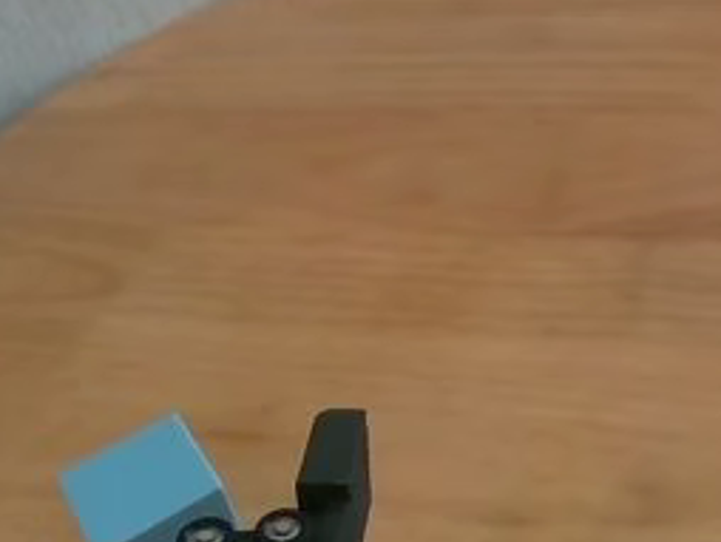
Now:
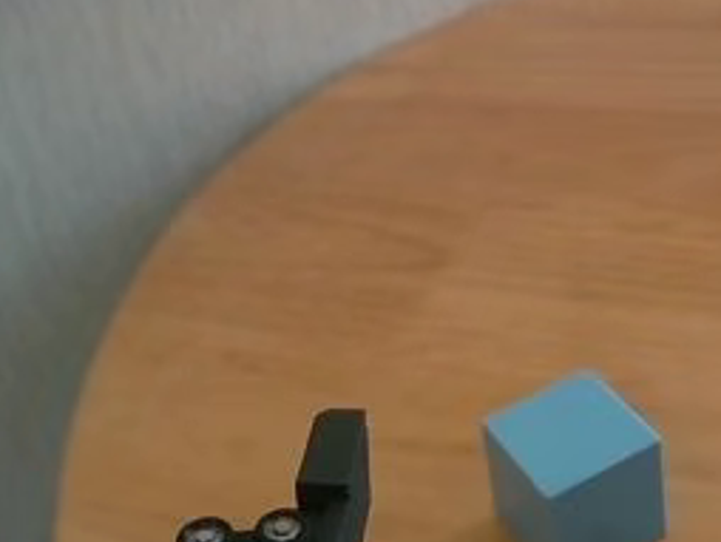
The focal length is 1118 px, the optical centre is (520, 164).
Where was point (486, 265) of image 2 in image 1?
[158, 288]
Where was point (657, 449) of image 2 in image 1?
[219, 494]
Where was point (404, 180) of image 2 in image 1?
[101, 197]
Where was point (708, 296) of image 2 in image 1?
[363, 310]
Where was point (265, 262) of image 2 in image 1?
out of view
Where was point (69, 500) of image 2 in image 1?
out of view
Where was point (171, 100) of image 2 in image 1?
out of view
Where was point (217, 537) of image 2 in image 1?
on the gripper
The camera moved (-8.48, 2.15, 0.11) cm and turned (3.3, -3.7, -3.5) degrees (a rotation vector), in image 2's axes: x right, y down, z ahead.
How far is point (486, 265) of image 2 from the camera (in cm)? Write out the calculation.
In image 1: (158, 288)
Lens distortion: small
Corrected for the turn = (158, 288) rotated by (-3.3, 3.7, 3.5) degrees = (225, 331)
Shift in x = 225 - 486 = -261 px
Pixels from centre = 225 - 520 = -295 px
Depth = (focal length * move right - pixels from centre * move ahead) / shift = (1118 * (-8.48) - (-295) * 0.11) / (-261) = (-9480.64 - (-32.45)) / (-261) = -9448.19 / (-261) = 36.2 cm
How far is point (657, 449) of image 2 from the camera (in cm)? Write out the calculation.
In image 1: (219, 494)
Lens distortion: small
Corrected for the turn = (219, 494) rotated by (-3.3, 3.7, 3.5) degrees = (269, 542)
Shift in x = 269 - 657 = -388 px
Pixels from centre = 269 - 520 = -251 px
Depth = (focal length * move right - pixels from centre * move ahead) / shift = (1118 * (-8.48) - (-251) * 0.11) / (-388) = (-9480.64 - (-27.61)) / (-388) = -9453.03 / (-388) = 24.4 cm
